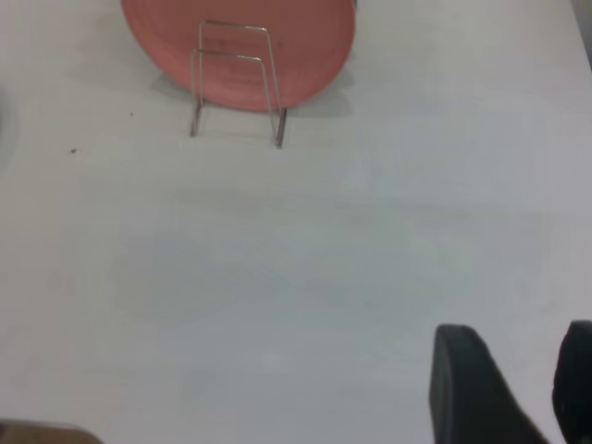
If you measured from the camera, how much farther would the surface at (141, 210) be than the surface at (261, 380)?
approx. 3.0 inches
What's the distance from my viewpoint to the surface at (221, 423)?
approx. 15.7 inches
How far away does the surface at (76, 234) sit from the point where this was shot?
approx. 18.8 inches
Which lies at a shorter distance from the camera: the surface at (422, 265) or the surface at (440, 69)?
the surface at (422, 265)
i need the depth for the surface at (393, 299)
approx. 17.8 inches
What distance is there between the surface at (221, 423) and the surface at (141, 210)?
approx. 7.7 inches
